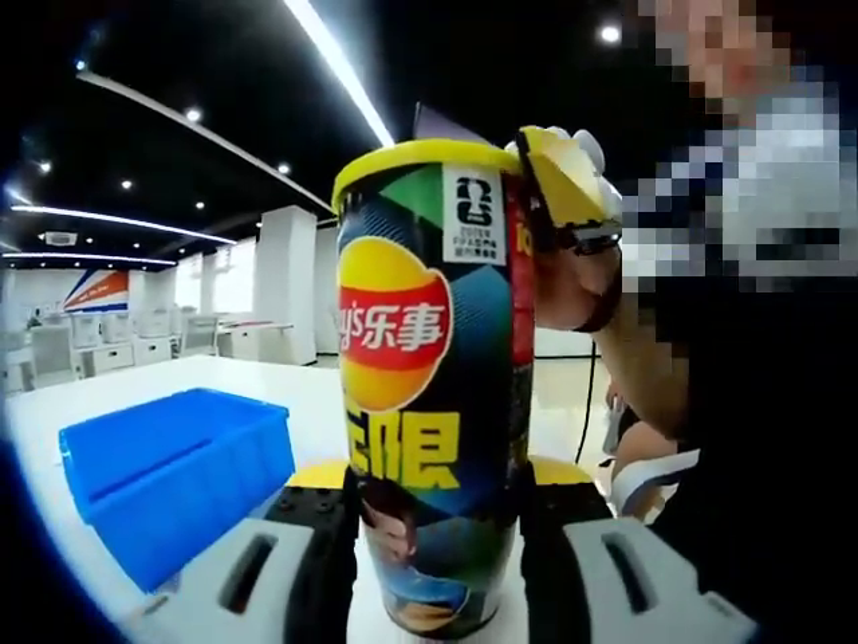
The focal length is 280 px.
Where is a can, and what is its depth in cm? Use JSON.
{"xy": [433, 242], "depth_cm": 6.6}
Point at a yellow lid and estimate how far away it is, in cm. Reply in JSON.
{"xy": [426, 150], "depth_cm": 6.1}
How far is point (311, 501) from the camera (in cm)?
6.9
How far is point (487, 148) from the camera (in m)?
0.065
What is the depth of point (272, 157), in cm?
263.5
